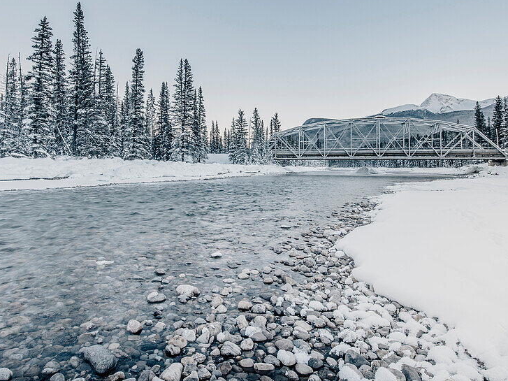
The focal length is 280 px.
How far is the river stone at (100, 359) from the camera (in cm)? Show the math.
Endpoints: (89, 346), (110, 371)
Actual size ≈ 29.6 cm
Apparent size = √((110 − 89)² + (371 − 346)²) = 33 px
Distance = focal length × actual size / apparent size = 280 × 29.6 / 33 = 251.2 cm
